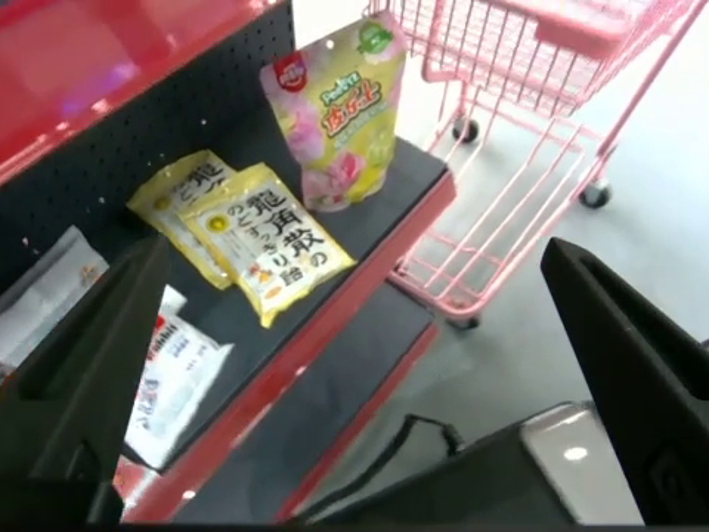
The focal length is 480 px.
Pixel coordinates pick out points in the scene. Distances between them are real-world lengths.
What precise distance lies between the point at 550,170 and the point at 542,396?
55.7 cm

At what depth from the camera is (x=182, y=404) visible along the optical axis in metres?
0.467

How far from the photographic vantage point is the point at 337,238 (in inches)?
23.42

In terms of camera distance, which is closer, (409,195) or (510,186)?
(409,195)

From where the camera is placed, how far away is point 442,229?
118.6cm

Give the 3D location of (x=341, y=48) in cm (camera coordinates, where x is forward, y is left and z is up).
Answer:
(50.4, 1.4, 22.4)

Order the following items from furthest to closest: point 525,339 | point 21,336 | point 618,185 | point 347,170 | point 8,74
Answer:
point 618,185
point 525,339
point 347,170
point 21,336
point 8,74

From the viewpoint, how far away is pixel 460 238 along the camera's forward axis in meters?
1.171

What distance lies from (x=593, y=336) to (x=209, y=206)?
53.3 cm

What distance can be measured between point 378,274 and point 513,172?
2.661ft

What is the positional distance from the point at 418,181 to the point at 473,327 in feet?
1.735

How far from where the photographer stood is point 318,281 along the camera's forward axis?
1.802 feet

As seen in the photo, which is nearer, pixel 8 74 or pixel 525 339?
pixel 8 74

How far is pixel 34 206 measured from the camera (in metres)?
0.500

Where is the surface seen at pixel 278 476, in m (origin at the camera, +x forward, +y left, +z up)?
(0.810, 0.130, -0.358)

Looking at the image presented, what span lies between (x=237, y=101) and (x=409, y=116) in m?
0.754

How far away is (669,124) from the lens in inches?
56.25

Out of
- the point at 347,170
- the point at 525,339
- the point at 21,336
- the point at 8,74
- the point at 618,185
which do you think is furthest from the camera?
the point at 618,185

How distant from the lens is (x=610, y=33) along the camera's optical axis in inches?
18.78

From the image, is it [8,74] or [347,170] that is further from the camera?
[347,170]

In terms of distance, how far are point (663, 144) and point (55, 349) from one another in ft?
5.311

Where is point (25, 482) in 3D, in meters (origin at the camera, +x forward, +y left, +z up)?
(0.061, 0.044, -0.029)

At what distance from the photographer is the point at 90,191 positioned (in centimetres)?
54.9
